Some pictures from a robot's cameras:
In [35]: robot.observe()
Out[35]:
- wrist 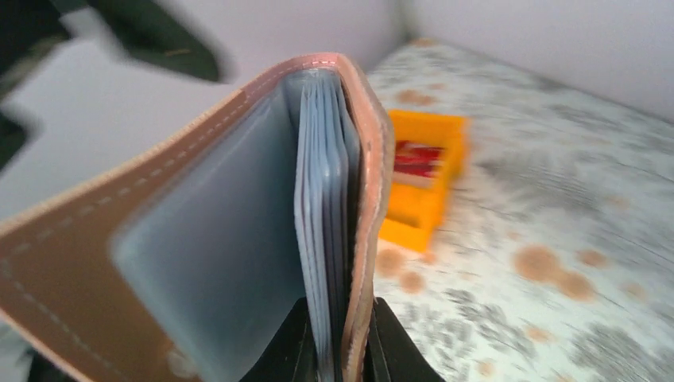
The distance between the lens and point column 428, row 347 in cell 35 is 373 millimeters.
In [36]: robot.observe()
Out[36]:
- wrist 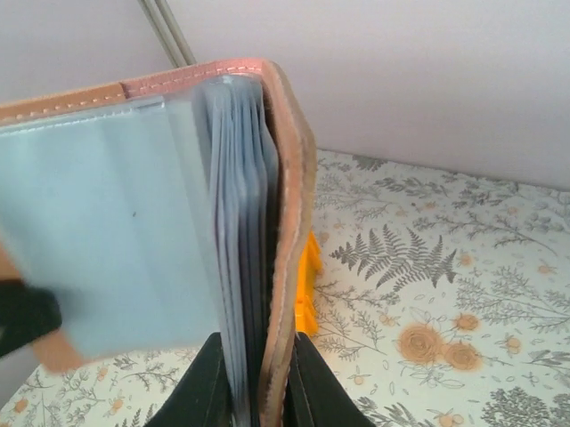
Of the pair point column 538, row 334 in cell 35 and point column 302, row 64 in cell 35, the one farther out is point column 538, row 334 in cell 35.
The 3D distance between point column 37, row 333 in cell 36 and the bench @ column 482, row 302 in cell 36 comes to 444 millimeters.
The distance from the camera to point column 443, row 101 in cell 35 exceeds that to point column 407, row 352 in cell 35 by 525 millimeters.
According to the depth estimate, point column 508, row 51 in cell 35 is 573 millimeters from the camera.
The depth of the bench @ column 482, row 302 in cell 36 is 439 millimeters.
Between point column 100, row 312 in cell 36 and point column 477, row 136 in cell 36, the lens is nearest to point column 100, row 312 in cell 36.
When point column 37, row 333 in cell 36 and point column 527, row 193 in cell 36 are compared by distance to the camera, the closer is point column 37, row 333 in cell 36.
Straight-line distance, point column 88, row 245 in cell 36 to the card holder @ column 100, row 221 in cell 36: 10 millimeters.
